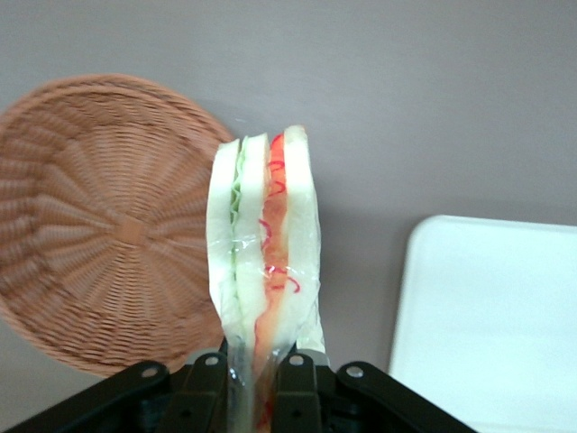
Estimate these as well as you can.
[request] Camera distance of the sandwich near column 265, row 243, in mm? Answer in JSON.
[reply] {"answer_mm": 146}
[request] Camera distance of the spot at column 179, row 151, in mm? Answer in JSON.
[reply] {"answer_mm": 349}
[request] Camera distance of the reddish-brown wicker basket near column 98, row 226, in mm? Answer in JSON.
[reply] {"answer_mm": 367}
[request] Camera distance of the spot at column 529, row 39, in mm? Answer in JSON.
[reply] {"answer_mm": 337}
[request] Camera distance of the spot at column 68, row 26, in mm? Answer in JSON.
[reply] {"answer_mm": 343}
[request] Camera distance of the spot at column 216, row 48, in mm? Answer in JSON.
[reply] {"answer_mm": 344}
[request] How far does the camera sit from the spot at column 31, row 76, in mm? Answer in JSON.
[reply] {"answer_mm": 352}
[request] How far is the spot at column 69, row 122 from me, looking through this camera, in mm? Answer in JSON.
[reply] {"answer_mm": 334}
